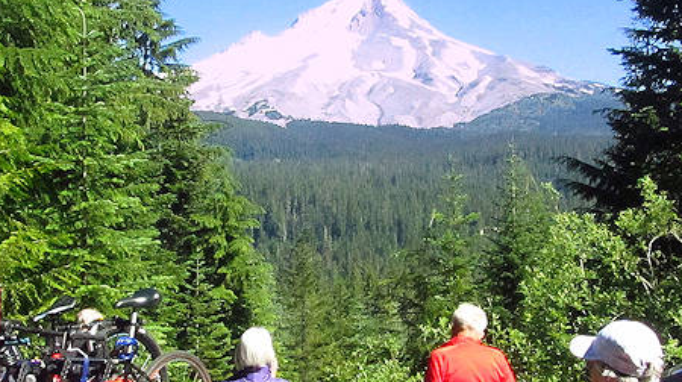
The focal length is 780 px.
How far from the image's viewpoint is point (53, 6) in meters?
11.0

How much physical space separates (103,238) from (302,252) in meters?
54.7

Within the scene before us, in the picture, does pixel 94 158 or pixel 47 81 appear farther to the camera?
pixel 94 158

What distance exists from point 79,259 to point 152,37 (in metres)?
16.4

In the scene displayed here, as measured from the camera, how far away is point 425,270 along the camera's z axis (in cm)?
3348

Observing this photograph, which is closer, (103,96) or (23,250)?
(23,250)

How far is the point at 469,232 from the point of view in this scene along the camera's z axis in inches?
1245

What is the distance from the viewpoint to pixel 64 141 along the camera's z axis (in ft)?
40.8

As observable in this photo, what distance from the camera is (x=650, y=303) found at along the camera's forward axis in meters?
13.4

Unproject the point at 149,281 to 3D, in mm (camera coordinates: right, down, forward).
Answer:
(-4127, 1949, 16639)

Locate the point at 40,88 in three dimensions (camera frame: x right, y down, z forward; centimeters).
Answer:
(-410, -139, 1069)

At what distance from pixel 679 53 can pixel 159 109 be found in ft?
51.1

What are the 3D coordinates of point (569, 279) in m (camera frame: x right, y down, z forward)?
(4.07, 1.59, 13.89)

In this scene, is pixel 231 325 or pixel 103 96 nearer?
pixel 103 96

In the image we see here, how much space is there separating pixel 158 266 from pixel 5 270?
1372cm

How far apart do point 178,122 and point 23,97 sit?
62.9 feet

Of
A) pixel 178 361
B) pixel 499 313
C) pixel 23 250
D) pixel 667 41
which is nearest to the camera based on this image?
pixel 178 361

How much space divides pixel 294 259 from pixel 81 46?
53.4 m

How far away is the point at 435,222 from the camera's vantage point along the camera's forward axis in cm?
2980

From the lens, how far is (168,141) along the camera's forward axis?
97.0 ft

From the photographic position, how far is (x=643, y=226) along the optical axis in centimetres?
1405

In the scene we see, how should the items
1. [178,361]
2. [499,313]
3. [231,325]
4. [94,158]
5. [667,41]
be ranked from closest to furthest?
[178,361] < [94,158] < [667,41] < [499,313] < [231,325]

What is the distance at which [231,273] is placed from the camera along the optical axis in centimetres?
3055
